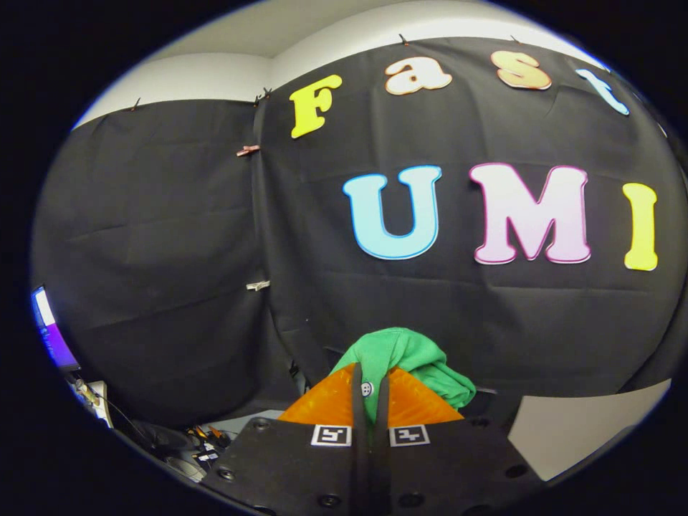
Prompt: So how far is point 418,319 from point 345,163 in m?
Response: 0.671m

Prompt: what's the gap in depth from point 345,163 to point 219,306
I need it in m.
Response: 0.139m

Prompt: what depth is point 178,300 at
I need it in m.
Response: 0.775m

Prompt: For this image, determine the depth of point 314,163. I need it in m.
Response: 0.855m

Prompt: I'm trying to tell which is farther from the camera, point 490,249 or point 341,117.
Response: Point 341,117

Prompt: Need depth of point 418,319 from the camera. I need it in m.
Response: 0.723m

